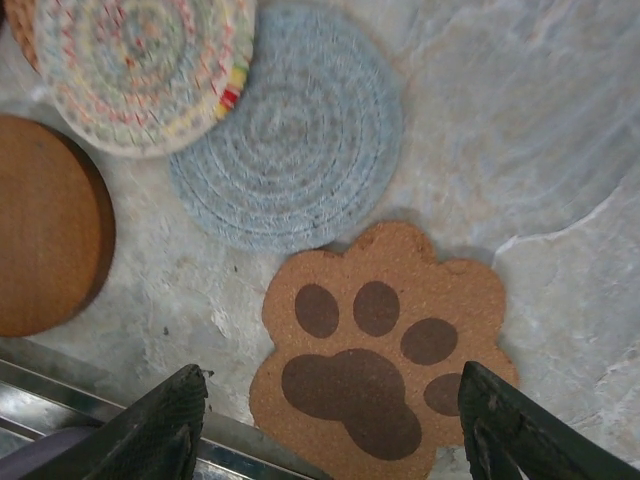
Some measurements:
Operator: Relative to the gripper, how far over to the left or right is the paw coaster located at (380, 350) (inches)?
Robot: right 0.9 in
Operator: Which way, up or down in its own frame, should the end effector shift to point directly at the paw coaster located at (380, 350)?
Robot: down
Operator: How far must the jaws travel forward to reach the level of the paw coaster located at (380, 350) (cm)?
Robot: 6.4 cm
